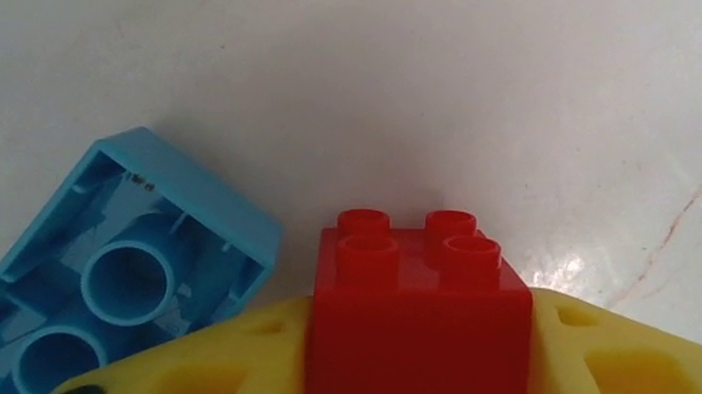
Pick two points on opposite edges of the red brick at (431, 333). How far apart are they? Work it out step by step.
True size ≈ 3.1 cm
Endpoints: (308, 333), (530, 333)
Size in pixels = 530 - 308 = 222 px
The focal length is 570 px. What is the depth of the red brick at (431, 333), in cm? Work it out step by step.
Distance from the camera = focal length · true size / size in pixels = 570 · 3.1 / 222 = 8.0 cm
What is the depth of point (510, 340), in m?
0.08
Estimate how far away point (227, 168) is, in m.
0.10
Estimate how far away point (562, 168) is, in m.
0.11
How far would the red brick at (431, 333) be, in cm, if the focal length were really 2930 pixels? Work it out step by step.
Distance from the camera = focal length · true size / size in pixels = 2930 · 3.1 / 222 = 40.9 cm
